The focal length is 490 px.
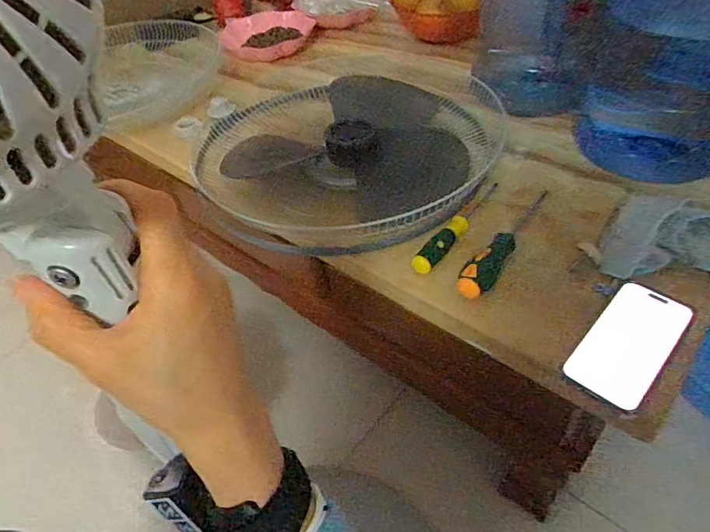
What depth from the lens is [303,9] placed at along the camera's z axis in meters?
1.110

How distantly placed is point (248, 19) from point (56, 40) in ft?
3.915

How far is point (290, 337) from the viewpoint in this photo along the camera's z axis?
3.533ft

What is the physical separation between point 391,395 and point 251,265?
364mm

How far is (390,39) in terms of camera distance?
107.6 cm

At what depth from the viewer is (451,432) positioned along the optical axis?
0.845 m

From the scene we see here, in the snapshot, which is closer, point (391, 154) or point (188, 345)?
point (188, 345)

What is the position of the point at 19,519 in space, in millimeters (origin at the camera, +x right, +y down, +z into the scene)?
(-705, 533, 1031)

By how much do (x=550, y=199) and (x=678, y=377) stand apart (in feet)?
0.873

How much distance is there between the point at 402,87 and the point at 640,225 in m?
0.415

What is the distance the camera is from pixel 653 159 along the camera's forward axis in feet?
2.088

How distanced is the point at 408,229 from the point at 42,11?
0.503 meters

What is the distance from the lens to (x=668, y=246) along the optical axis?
1.690 ft

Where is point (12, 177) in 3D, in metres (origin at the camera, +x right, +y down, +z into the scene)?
(-0.091, -0.023, 0.130)

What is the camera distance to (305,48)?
1.069 metres

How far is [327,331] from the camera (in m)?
0.999

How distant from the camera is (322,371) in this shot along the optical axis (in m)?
1.036

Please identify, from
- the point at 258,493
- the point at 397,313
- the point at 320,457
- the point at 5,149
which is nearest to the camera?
the point at 5,149

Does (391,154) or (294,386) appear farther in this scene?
(294,386)

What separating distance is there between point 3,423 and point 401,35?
1231 millimetres

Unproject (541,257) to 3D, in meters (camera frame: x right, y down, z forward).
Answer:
(0.216, -0.009, 0.567)

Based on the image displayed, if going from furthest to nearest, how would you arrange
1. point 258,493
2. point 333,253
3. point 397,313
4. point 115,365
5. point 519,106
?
point 397,313, point 519,106, point 333,253, point 258,493, point 115,365

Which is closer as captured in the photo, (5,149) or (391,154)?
(5,149)
